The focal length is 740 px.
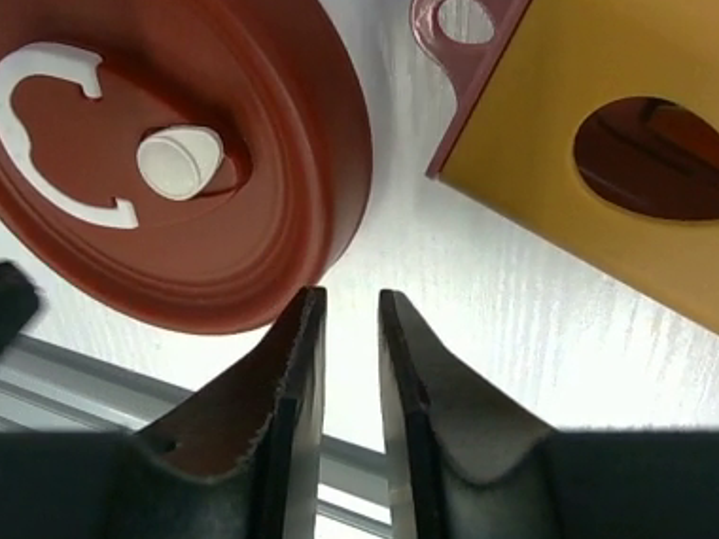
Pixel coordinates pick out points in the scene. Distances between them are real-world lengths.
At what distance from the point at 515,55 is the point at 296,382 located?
0.184 feet

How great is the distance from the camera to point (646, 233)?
0.12 meters

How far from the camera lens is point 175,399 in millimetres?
266

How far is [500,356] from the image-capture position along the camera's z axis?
18.5 centimetres

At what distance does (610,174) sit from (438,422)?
0.175 feet

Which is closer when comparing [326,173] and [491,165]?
[491,165]

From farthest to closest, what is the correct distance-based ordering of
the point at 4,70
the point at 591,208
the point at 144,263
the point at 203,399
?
the point at 144,263, the point at 4,70, the point at 591,208, the point at 203,399

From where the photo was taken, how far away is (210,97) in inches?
5.93

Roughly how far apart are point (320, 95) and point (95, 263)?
0.10m

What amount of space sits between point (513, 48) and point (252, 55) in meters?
0.05

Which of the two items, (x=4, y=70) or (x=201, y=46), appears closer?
(x=201, y=46)

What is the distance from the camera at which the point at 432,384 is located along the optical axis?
0.10 metres

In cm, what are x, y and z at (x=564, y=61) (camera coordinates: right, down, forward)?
(2.9, -3.0, 10.4)

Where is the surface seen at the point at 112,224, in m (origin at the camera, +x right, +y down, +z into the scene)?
(-0.062, -0.012, 0.186)

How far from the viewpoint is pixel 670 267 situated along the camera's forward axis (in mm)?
118

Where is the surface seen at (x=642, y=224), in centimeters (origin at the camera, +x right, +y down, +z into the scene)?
(4.4, -0.7, 11.6)

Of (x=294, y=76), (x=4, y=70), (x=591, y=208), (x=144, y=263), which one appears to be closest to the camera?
(x=591, y=208)

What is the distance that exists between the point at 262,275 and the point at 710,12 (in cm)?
11.6

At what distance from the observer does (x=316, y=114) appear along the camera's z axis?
0.470 feet

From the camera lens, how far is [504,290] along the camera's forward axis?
171mm

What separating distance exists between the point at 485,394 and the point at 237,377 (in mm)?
32

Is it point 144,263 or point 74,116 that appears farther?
point 144,263

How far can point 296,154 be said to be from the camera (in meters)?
0.15
